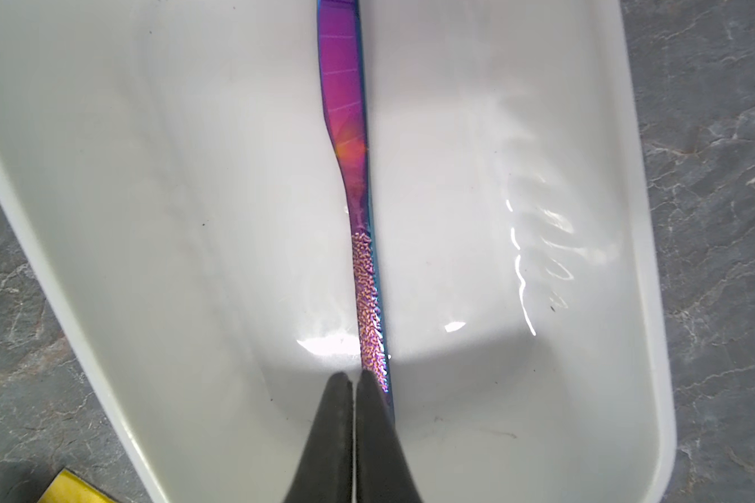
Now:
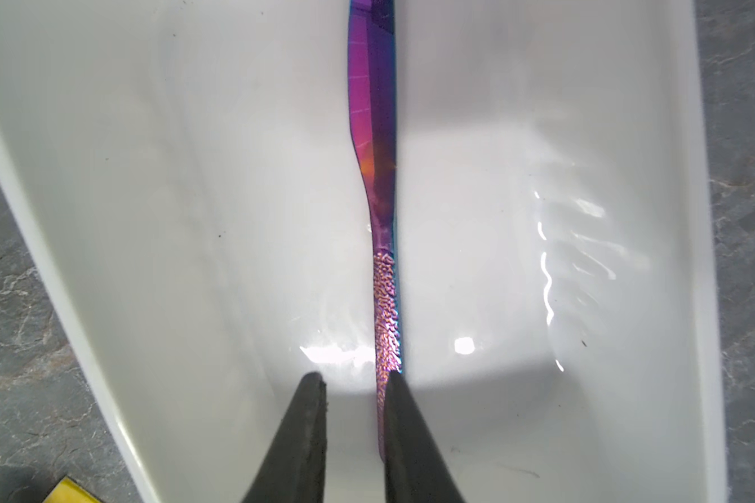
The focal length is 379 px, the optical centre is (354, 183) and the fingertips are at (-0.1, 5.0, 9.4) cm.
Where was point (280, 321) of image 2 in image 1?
[265, 303]
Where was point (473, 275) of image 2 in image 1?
[447, 249]
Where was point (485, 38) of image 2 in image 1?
[446, 24]
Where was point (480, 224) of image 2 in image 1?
[451, 200]
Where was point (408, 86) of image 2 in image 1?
[376, 71]
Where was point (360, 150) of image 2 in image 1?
[335, 135]
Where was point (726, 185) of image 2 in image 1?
[679, 153]
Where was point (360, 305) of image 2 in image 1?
[341, 284]
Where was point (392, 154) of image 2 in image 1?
[365, 136]
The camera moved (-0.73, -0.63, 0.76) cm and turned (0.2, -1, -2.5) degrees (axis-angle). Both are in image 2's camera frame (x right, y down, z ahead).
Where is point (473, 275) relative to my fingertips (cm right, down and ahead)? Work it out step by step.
Same point in image 1: (447, 249)
Lens distortion: small
Corrected for the turn = (447, 249) rotated by (-0.2, 1, 2.5) degrees = (451, 255)
Disparity in x = 451 - 473 = -22 px
Pixels from centre = 451 - 354 = 97 px
Depth = (focal length × move right - pixels from centre × move ahead) / disparity = (379 × (-0.73) - 97 × 0.76) / (-22) = (-276.67 - 73.72) / (-22) = -350.39 / (-22) = 15.9 cm
Right of the camera ≈ 5.0 cm
Down from the camera ≈ 3.6 cm
Offset = (right, down, depth) - fingertips = (5.0, 3.6, 15.9) - (-0.1, 5.0, 9.4) = (5.1, -1.4, 6.5) cm
Would closing now pinch that exact spot? no
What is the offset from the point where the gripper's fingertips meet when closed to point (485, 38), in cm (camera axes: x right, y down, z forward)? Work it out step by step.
Same point in image 1: (446, 24)
Lens distortion: small
Corrected for the turn = (446, 24) rotated by (-0.2, 1, 2.5) degrees = (460, 29)
Disparity in x = 460 - 485 = -25 px
Pixels from centre = 460 - 354 = 106 px
Depth = (focal length × move right - pixels from centre × move ahead) / disparity = (379 × (-0.73) - 106 × 0.76) / (-25) = (-276.67 - 80.56) / (-25) = -357.23 / (-25) = 14.3 cm
Right of the camera ≈ 5.0 cm
Down from the camera ≈ -5.1 cm
Offset = (right, down, depth) - fingertips = (5.0, -5.1, 14.3) - (-0.1, 5.0, 9.4) = (5.1, -10.1, 4.9) cm
Would closing now pinch that exact spot? no
